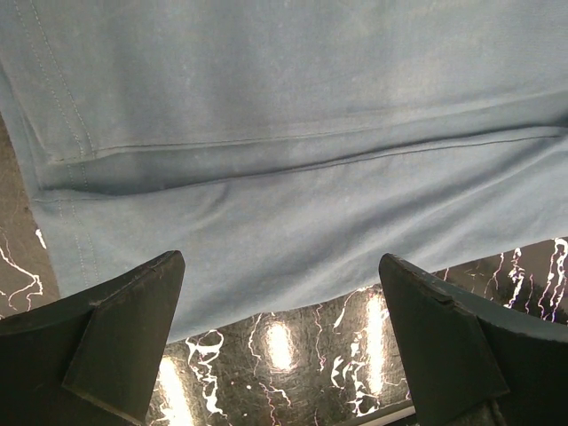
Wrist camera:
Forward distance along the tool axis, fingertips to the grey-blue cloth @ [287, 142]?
91 millimetres

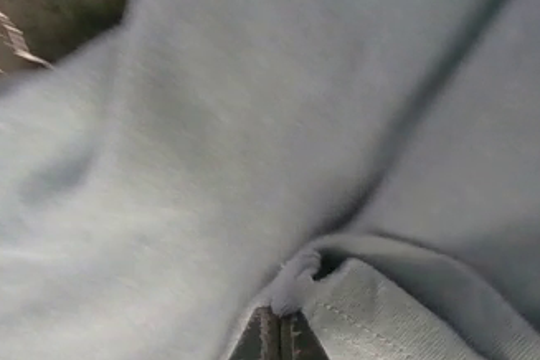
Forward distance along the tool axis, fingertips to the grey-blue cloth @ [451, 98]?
24 millimetres

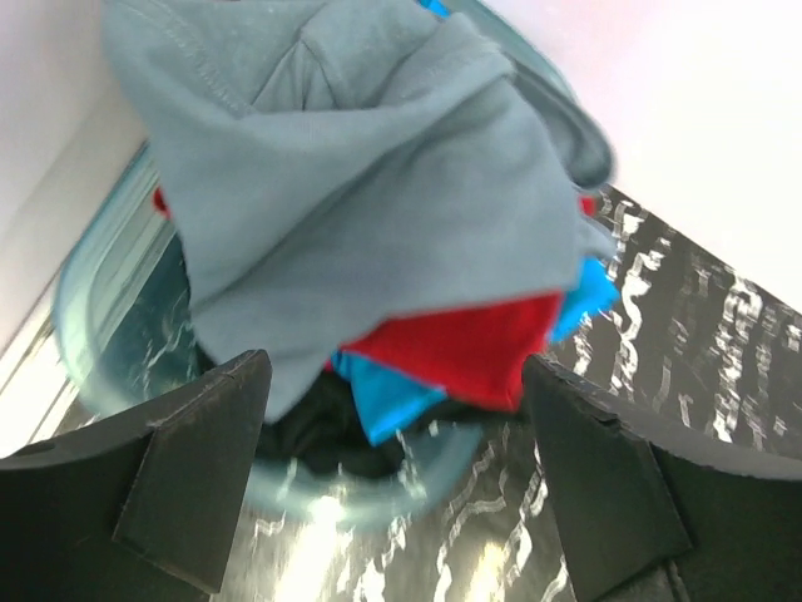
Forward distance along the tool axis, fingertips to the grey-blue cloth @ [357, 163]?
112 millimetres

